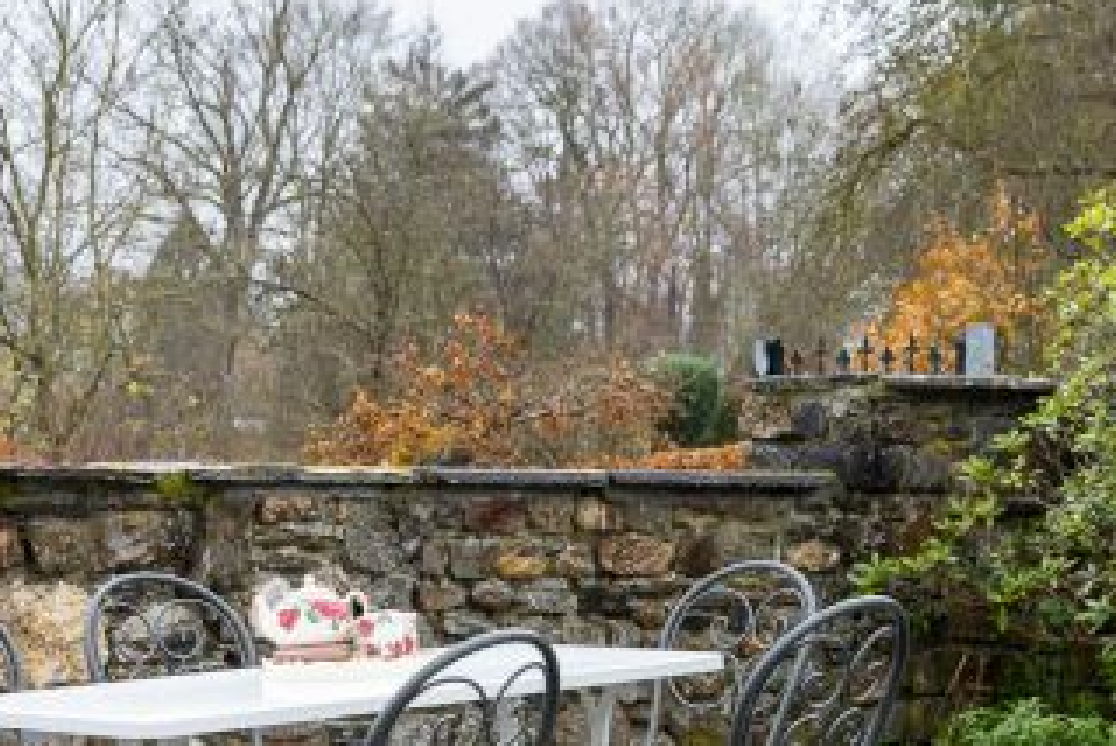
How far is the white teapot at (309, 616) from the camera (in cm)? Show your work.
Opposite edges: (250, 616), (369, 616)
Real size ≈ 20.0 cm
Size in pixels = 369 - 250 = 119 px
Focal length ≈ 2010 px
Distance = focal length × real size / size in pixels = 2010 × 20.0 / 119 = 337.8 cm
